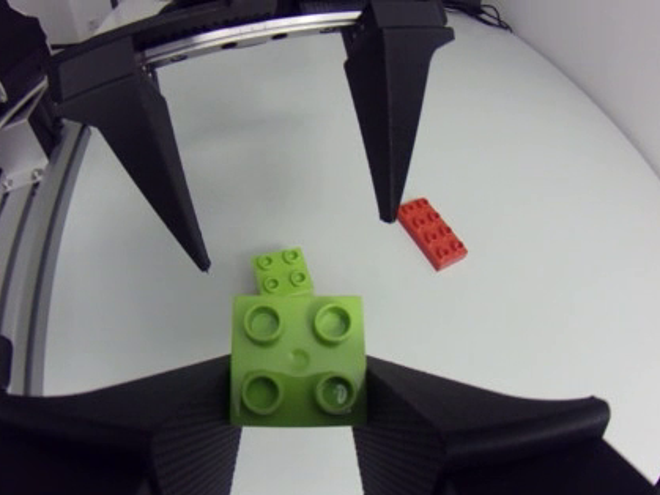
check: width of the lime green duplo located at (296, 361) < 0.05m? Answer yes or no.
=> yes
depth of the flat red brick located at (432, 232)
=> Close to 27cm.
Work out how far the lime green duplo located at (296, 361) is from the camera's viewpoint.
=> Roughly 8cm from the viewpoint.
